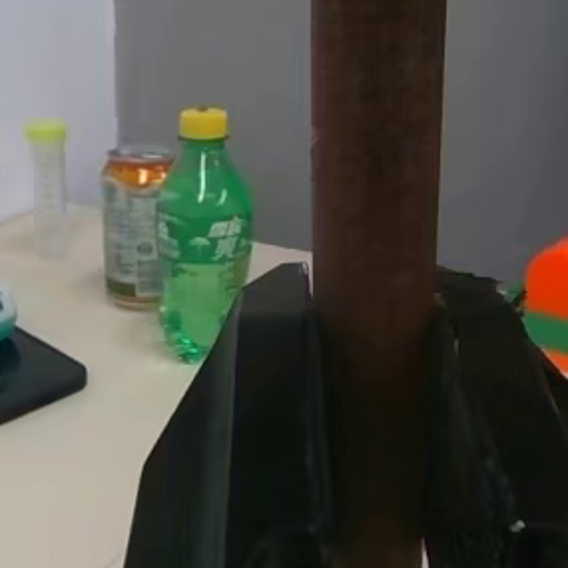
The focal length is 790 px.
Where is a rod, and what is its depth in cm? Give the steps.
Position in the image: (377, 34)
Opposite edges: (313, 238), (435, 238)
Span in pixels = 435 - 313 = 122 px
True span ~ 1.2 cm
Depth = focal length * true span / span in pixels = 790 * 1.2 / 122 = 7.8 cm
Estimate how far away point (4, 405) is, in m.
0.443
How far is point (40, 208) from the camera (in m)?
0.671
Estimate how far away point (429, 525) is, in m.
0.080
